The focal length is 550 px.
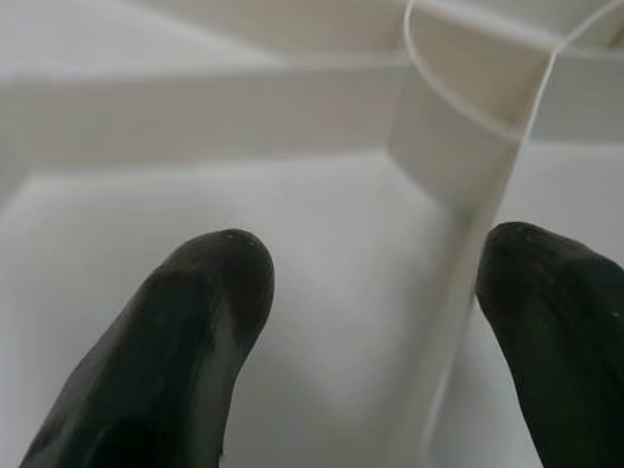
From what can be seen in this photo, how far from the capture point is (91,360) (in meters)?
0.065

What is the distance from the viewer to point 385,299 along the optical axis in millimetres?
130

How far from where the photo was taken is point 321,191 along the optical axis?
15.0cm

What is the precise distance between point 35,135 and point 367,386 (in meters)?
0.106

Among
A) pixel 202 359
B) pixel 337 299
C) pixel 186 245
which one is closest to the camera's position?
pixel 202 359

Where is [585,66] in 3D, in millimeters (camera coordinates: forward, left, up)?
(138, -70, 43)

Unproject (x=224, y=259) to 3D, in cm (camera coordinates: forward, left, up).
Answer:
(8.4, 1.3, -0.4)

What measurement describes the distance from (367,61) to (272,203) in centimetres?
4.5

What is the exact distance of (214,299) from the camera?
0.242ft

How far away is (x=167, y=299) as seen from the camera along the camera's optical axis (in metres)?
0.070

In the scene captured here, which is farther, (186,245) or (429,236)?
(429,236)

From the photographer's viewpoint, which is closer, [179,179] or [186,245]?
[186,245]

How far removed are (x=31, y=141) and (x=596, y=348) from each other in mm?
140

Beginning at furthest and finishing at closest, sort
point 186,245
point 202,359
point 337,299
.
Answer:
point 337,299 → point 186,245 → point 202,359

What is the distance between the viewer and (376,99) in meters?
0.147

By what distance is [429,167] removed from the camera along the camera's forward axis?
0.148m

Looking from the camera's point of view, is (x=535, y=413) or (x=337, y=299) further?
(x=337, y=299)

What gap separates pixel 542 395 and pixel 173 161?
112 mm

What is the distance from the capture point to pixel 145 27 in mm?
179

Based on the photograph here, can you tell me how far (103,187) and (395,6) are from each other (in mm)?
98

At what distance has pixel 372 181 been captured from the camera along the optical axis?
0.498 feet

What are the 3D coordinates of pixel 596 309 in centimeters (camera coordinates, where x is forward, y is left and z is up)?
(6.5, -3.4, -0.9)

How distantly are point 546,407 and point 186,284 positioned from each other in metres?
0.050
